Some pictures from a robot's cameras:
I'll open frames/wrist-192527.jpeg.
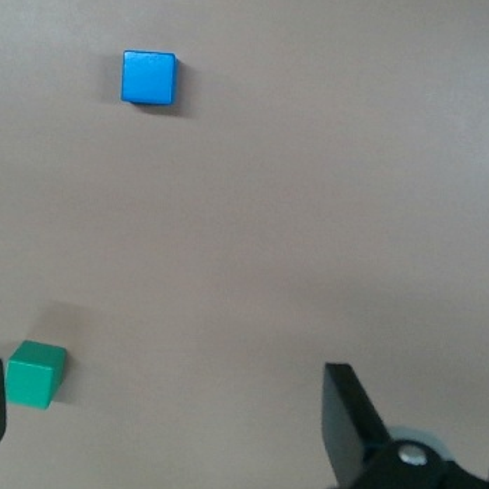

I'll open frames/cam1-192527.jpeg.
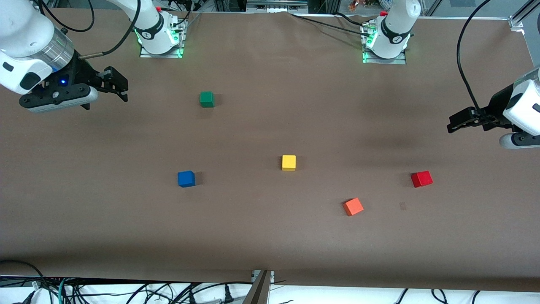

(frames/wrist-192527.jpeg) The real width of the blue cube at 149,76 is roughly 5.4 cm.
